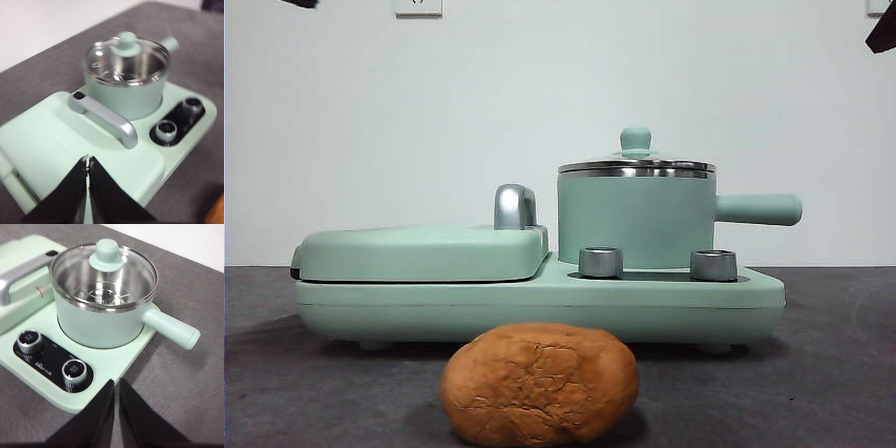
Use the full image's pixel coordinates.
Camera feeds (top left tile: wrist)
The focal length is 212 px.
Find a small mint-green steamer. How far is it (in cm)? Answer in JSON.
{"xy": [126, 89], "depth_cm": 34.7}
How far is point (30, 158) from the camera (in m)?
0.33
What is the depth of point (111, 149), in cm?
32.2
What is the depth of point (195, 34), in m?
0.72
